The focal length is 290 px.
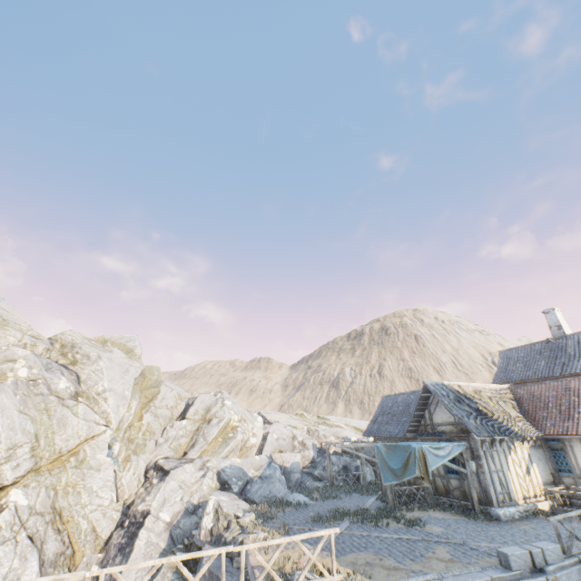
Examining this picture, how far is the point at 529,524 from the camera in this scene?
41.4ft

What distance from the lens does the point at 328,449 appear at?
22.0 metres

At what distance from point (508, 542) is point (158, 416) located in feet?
75.8

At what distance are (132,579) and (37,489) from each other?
6665 millimetres

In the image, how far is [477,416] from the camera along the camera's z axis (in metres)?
16.1

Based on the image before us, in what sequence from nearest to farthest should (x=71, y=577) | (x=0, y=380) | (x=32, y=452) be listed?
(x=71, y=577)
(x=32, y=452)
(x=0, y=380)

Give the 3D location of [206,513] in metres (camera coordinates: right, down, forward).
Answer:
(-4.18, 11.08, 14.45)

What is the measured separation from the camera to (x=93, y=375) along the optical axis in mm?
21594

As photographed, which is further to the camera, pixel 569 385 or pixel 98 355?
pixel 98 355

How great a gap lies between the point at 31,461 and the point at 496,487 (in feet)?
78.3

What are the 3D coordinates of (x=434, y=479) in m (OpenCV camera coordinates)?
(8.28, 10.89, 16.72)

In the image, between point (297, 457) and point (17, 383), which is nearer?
point (17, 383)

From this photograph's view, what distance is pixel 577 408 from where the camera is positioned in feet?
52.2

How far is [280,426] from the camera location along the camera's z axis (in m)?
27.8

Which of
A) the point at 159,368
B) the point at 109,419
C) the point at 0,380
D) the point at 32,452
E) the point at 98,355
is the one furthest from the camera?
the point at 159,368

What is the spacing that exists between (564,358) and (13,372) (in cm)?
3681

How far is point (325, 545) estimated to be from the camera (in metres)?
10.8

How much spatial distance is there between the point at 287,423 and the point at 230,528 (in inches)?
945

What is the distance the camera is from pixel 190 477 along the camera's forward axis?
1875cm

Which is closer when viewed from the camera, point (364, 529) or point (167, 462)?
point (364, 529)

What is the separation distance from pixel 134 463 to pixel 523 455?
76.4 ft

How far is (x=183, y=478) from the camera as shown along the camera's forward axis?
18609 mm

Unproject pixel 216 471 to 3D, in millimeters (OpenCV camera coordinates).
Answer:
(-4986, 12206, 19578)
